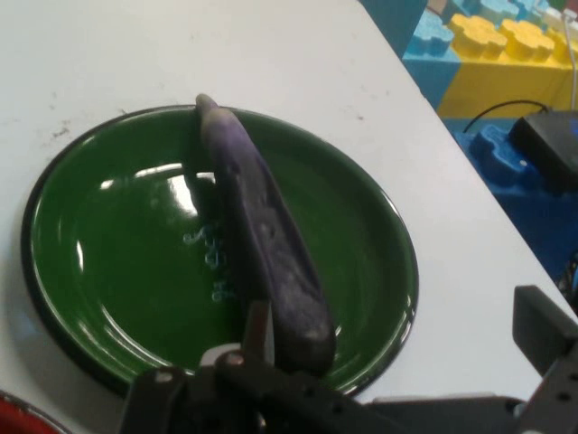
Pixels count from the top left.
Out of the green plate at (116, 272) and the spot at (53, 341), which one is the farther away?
the green plate at (116, 272)
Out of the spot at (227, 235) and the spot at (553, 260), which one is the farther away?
the spot at (553, 260)
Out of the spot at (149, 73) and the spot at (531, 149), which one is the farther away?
the spot at (531, 149)
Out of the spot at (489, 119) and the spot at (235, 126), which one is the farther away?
the spot at (489, 119)
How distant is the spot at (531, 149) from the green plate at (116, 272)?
31.0 inches
